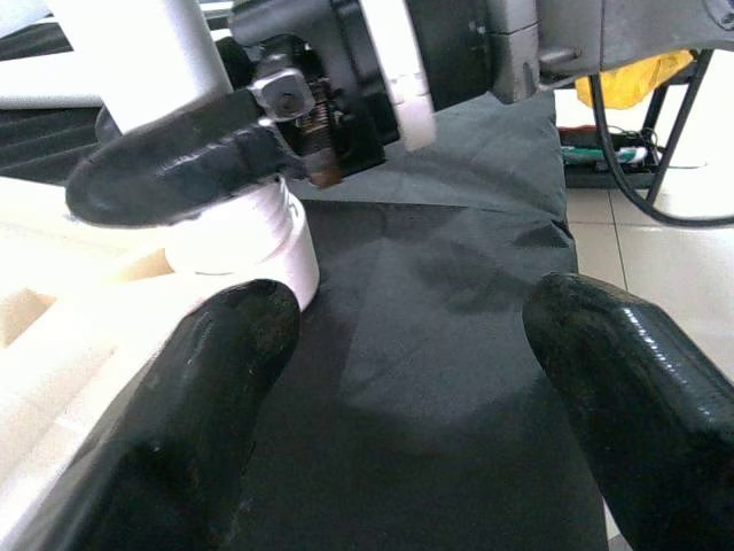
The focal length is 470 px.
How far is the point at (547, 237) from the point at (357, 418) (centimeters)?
~13.0 centimetres.
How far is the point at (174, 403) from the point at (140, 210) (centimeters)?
~9.2 centimetres.
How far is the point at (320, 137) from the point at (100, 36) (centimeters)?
~6.1 centimetres.
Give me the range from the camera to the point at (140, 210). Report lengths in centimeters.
~13.5 centimetres.
